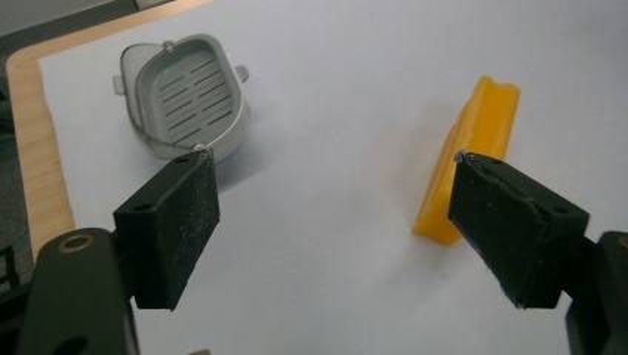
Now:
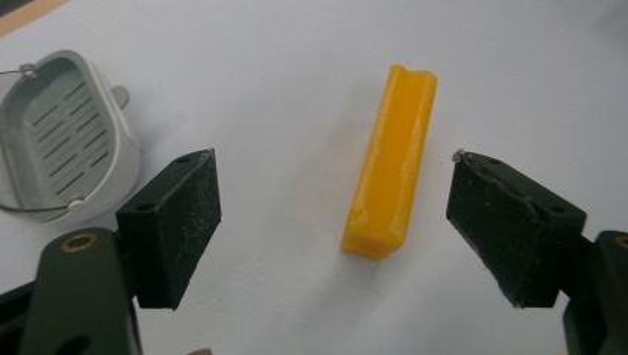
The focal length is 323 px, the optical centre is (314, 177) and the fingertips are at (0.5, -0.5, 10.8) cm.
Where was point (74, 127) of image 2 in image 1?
[196, 94]
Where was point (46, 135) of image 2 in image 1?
[170, 98]
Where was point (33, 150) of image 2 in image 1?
[157, 108]
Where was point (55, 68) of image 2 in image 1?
[188, 48]
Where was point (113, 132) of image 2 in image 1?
[239, 96]
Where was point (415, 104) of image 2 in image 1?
[502, 107]
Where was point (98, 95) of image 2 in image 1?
[228, 68]
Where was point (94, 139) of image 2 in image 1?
[213, 104]
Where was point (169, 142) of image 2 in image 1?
[266, 123]
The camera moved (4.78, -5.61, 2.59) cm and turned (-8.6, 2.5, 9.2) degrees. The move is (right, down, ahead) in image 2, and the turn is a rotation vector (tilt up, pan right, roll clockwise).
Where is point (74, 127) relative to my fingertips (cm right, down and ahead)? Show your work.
In image 1: (196, 94)
Lens distortion: small
With the camera's turn undone = (196, 94) rotated by (8.6, -2.5, -9.2) degrees = (157, 61)
Parallax in x = 157 - 74 = 83 px
Pixels from centre = 157 - 314 = -157 px
Depth = (focal length · move right - pixels from centre · move ahead) / parallax = (323 · 4.78 - (-157) · 2.59) / 83 = (1543.94 - (-406.63)) / 83 = 1950.57 / 83 = 23.5 cm
Right of the camera ≈ -17.6 cm
Down from the camera ≈ -3.7 cm
Offset = (right, down, depth) - fingertips = (-17.6, -3.7, 23.5) - (0.5, -0.5, 10.8) = (-18.1, -3.2, 12.7) cm
Between the fingers? no
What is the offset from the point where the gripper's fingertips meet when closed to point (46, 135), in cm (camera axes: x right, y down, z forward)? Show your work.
In image 1: (170, 98)
Lens distortion: small
With the camera's turn undone = (170, 98) rotated by (8.6, -2.5, -9.2) degrees = (130, 70)
Parallax in x = 130 - 46 = 84 px
Pixels from centre = 130 - 314 = -184 px
Depth = (focal length · move right - pixels from centre · move ahead) / parallax = (323 · 4.78 - (-184) · 2.59) / 84 = (1543.94 - (-476.56)) / 84 = 2020.5 / 84 = 24.1 cm
Right of the camera ≈ -20.2 cm
Down from the camera ≈ -3.2 cm
Offset = (right, down, depth) - fingertips = (-20.2, -3.2, 24.1) - (0.5, -0.5, 10.8) = (-20.7, -2.7, 13.3) cm
Between the fingers? no
